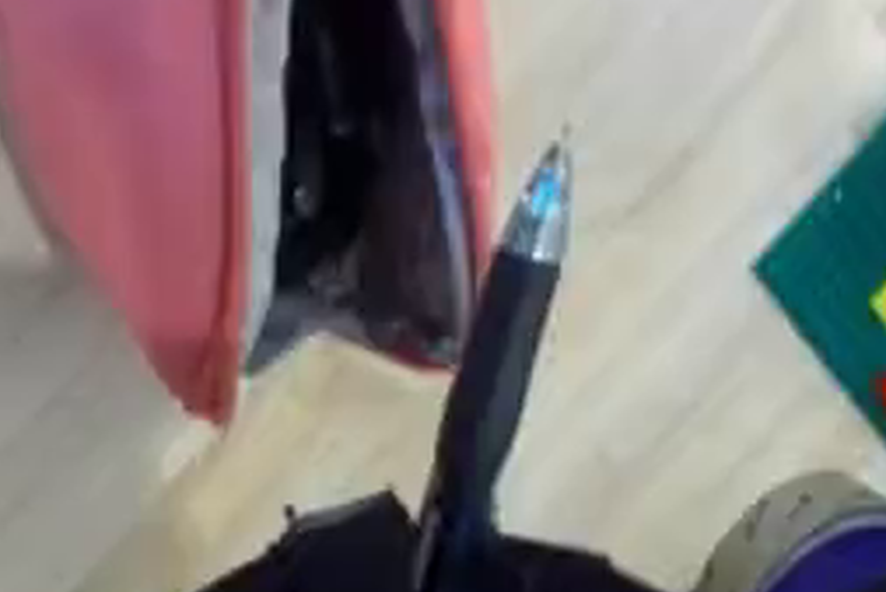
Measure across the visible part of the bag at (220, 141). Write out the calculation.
True size ≈ 9.7 cm
Edges: (8, 141), (488, 141)
Apparent size = 488 − 8 = 480 px
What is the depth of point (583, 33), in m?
0.356
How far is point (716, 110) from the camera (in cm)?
38.8
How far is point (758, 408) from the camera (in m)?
0.457
